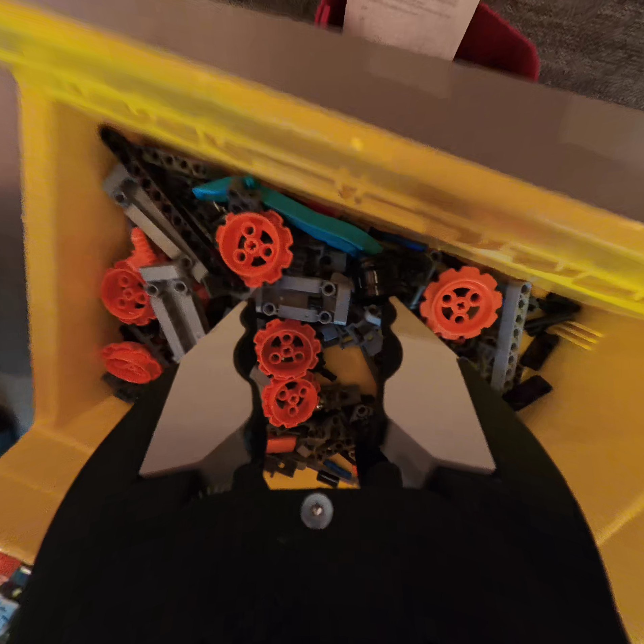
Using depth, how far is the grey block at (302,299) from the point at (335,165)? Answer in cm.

8.6

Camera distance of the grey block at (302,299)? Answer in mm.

153

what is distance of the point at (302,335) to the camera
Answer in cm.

15.6

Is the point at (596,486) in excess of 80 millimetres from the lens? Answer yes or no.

Yes.

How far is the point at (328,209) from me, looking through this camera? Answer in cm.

14.0

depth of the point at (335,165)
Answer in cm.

7.3

